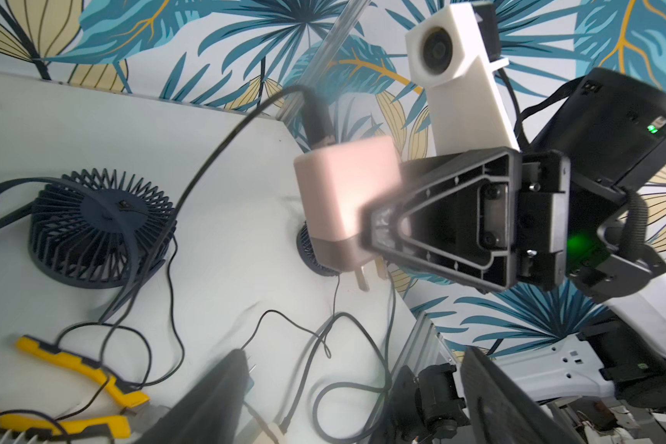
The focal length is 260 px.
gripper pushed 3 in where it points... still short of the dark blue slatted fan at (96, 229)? yes
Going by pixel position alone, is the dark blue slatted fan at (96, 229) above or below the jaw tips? above
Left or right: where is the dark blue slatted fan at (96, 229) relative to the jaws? left
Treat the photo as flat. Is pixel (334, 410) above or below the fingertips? below
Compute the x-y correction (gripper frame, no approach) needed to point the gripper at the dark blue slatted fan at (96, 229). left: 10.9 in / down: 2.2 in
